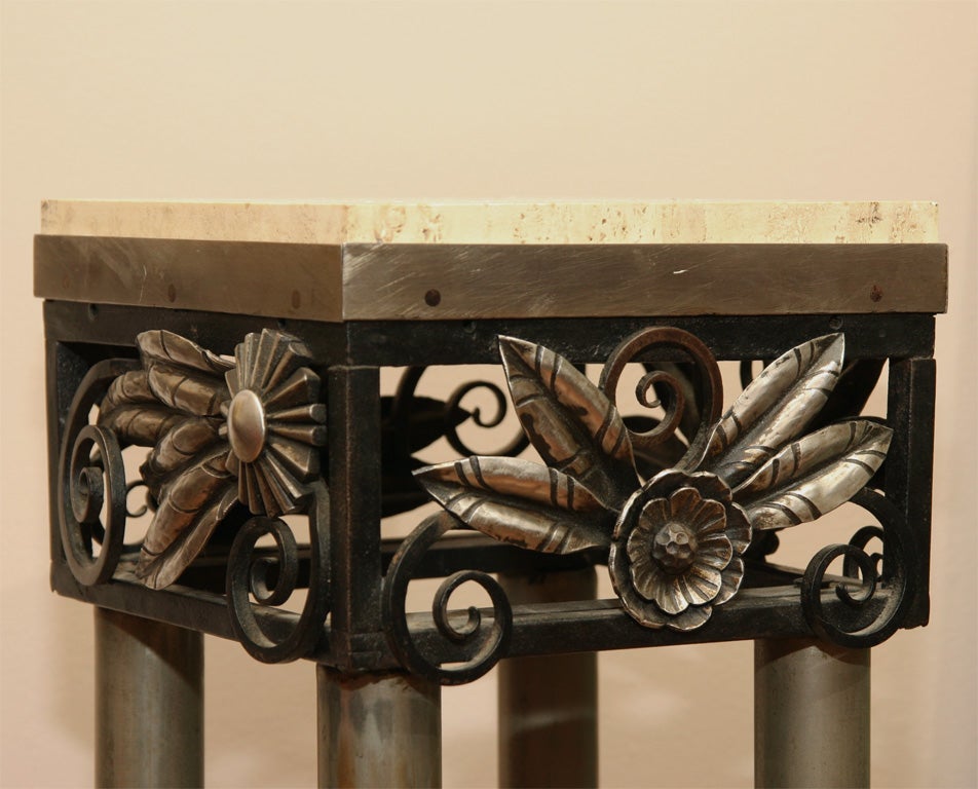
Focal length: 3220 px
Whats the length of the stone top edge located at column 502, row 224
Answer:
39.0 centimetres
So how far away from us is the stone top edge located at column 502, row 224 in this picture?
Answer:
137.6 centimetres
